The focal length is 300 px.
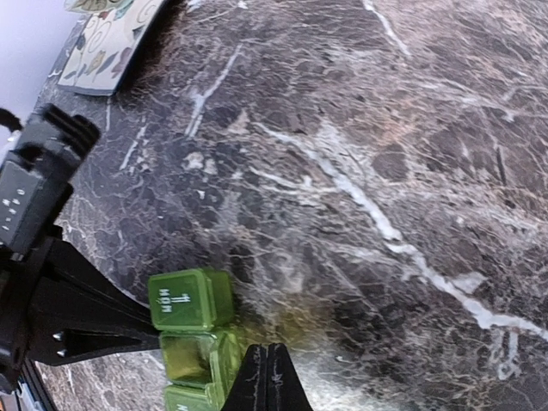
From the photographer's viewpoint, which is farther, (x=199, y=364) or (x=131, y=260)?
(x=131, y=260)

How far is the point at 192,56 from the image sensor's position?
0.193 metres

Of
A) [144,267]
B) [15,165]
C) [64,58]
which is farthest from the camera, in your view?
[64,58]

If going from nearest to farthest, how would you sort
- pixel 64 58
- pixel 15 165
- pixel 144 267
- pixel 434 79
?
pixel 15 165, pixel 434 79, pixel 144 267, pixel 64 58

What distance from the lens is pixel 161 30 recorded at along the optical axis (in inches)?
8.82

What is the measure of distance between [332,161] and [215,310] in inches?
3.32

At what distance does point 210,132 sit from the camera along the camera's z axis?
0.169 meters

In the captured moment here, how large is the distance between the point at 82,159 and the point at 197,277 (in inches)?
2.80

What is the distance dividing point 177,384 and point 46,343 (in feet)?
0.236

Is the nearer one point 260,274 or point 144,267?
point 260,274

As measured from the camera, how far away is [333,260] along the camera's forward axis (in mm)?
123

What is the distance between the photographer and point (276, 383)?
69 mm

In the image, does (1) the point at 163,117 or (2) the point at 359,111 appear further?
(1) the point at 163,117

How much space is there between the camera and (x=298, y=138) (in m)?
0.141

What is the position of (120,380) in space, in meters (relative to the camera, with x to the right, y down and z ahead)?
(-0.115, 0.132, 0.173)

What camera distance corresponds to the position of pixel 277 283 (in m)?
0.133

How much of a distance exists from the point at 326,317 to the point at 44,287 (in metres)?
0.128

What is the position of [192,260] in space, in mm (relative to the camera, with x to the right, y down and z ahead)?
(-45, 31, 158)

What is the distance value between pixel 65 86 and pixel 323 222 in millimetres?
350

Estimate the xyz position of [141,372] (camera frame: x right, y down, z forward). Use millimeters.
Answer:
(-89, 114, 164)

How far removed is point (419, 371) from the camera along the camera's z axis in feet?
0.319

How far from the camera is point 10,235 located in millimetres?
74

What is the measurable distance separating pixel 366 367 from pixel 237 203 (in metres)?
0.100
